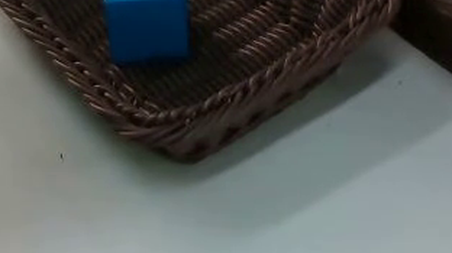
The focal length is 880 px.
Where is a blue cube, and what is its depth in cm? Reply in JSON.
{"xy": [145, 3], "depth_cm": 52.6}
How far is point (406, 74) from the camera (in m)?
0.55
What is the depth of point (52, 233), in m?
0.49
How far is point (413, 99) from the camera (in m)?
0.54
